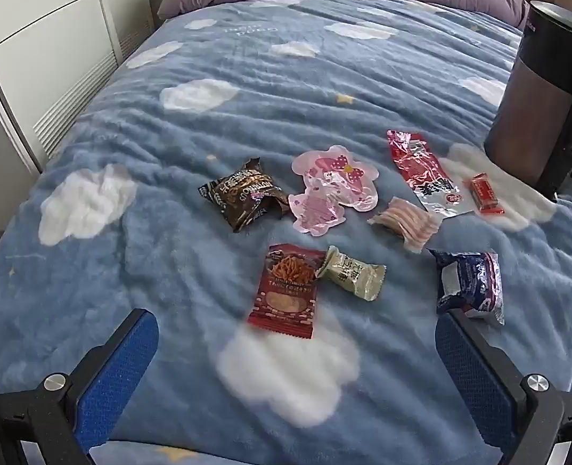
**which is deeper the blue cloud blanket @ 187,112 or the beige pack @ 355,272**
the blue cloud blanket

**Measure the spot at pixel 452,60 to the beige pack @ 355,272, straight line. (Unit: cm)**
~58.9cm

**Do you think the red noodle pack @ 287,293 or the pink character pack @ 333,188 is closer to the camera?**
the red noodle pack

**Can you tell how far the dark brown bag @ 242,196 is from the camera in cm?**
~33.6cm

**Is the spot at pixel 265,125 nearer to the point the photo was taken from than the long red pack @ 426,172? Return a boolean.**
false

